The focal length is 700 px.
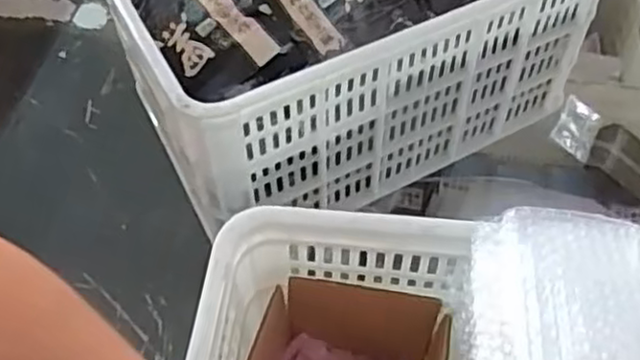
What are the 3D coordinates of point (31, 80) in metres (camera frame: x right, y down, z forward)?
(-0.732, -0.254, 1.742)

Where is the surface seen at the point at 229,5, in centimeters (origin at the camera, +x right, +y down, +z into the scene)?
(-12.1, -23.5, 90.7)

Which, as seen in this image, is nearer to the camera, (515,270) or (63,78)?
(515,270)

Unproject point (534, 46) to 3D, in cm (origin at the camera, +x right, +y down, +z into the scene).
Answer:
(29.6, -18.6, 94.6)

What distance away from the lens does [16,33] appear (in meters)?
1.843

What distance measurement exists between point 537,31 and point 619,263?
1.492 feet

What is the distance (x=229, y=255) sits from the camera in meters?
0.623

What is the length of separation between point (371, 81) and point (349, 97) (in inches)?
1.23

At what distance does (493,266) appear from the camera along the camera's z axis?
58.1cm

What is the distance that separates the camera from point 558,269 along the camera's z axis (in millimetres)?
551

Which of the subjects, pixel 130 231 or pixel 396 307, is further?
pixel 130 231

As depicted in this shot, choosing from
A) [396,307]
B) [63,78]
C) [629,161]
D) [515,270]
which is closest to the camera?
[515,270]

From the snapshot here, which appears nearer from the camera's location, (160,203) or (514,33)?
(514,33)

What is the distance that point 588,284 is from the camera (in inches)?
21.26

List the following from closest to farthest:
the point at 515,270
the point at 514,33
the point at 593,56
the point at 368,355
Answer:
the point at 515,270, the point at 368,355, the point at 514,33, the point at 593,56

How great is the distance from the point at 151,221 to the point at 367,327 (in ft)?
3.081

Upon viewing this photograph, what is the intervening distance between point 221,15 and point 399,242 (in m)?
0.419

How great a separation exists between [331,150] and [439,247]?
0.259m

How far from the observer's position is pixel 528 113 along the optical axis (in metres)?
1.096

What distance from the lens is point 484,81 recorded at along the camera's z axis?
3.110ft

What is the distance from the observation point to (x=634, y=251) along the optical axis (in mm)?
565

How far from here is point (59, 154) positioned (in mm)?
1636

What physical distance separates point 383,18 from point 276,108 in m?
0.233
